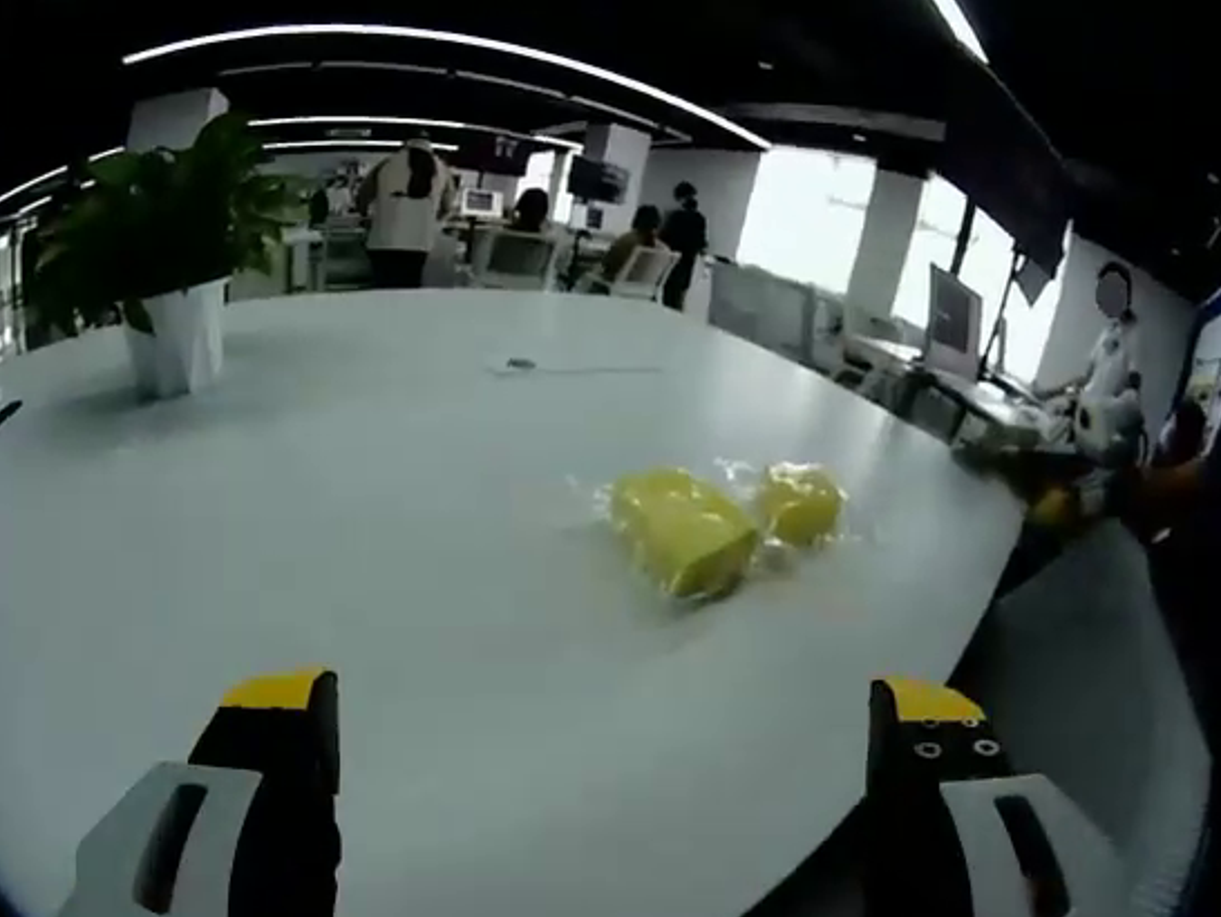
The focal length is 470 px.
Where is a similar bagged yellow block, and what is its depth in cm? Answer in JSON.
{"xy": [687, 533], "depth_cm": 28.8}
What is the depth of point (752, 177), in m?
4.898
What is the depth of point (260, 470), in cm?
31.2
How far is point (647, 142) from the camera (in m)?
5.443
